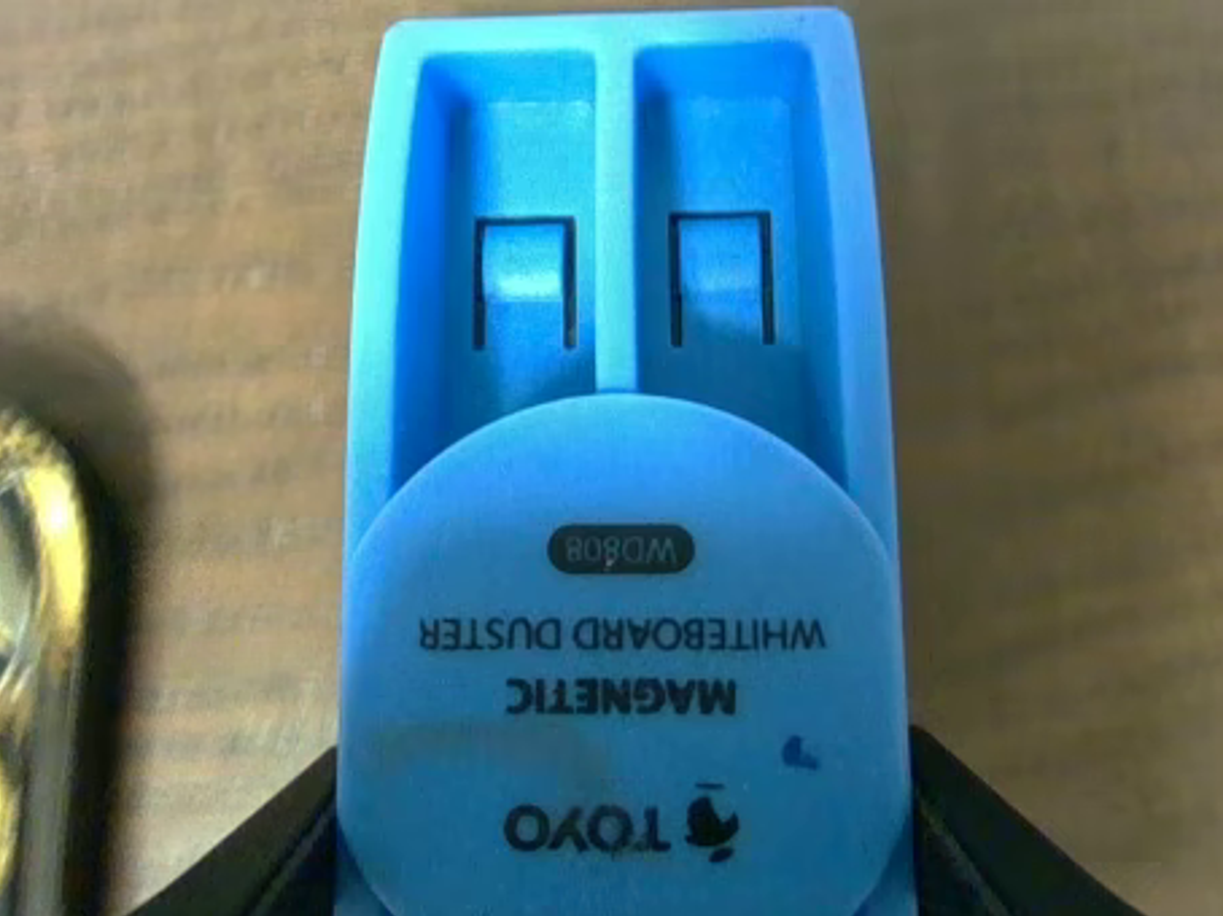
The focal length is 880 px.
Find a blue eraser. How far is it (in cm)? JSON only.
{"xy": [623, 723], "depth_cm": 7.5}
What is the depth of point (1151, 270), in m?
0.108
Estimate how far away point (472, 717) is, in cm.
7.5
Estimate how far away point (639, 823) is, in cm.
7.3
